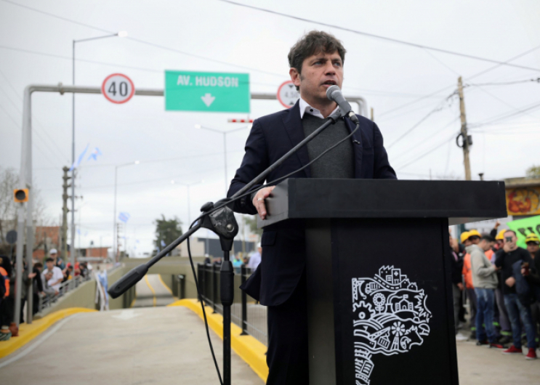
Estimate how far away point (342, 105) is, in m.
2.11
